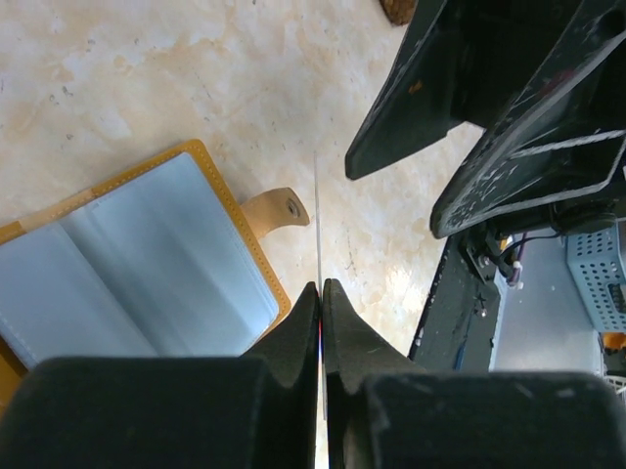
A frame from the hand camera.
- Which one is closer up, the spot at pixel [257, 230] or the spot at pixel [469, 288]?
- The spot at pixel [257, 230]
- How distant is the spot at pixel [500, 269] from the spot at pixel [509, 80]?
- 13.0 inches
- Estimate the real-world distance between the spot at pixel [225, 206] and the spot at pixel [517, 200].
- 5.2 inches
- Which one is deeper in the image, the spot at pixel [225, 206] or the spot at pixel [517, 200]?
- The spot at pixel [225, 206]
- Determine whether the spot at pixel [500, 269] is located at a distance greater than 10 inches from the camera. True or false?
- True
